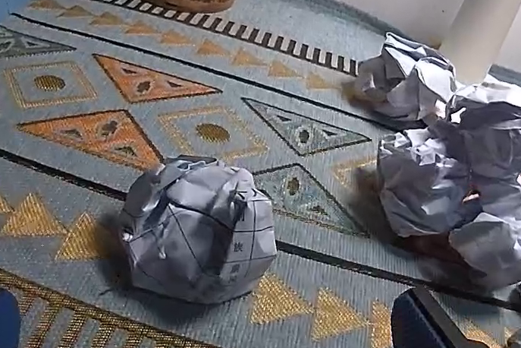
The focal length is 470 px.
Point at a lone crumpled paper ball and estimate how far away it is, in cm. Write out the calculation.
Location: (199, 231)
Edge pixels: (187, 155), (204, 305)
Size in the image = √((204 − 187)² + (305 − 155)²) = 151 px
Actual size ≈ 5.8 cm
Distance = focal length × actual size ÷ size in the image = 470 × 5.8 ÷ 151 = 18.1 cm
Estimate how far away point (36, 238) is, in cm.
18.2
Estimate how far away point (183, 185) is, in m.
0.178
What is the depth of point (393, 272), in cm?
20.7
